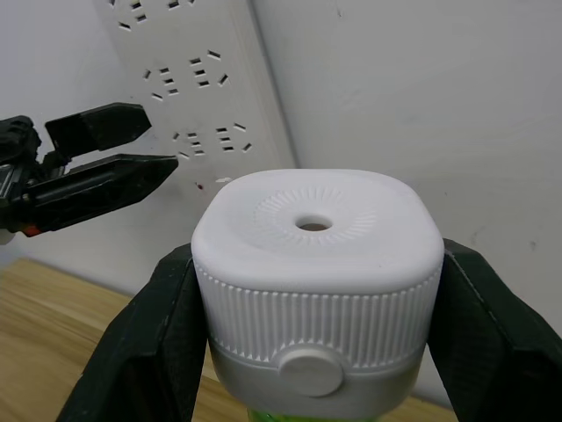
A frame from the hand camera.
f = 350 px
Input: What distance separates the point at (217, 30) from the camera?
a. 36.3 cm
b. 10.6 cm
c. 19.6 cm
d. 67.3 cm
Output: c
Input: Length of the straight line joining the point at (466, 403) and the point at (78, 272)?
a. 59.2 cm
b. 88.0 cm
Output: a
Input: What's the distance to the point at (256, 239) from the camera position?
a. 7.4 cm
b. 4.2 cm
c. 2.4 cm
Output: a
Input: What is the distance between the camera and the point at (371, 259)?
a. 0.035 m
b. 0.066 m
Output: b
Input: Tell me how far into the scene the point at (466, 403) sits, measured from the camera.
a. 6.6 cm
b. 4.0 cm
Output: a
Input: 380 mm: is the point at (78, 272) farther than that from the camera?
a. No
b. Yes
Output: b
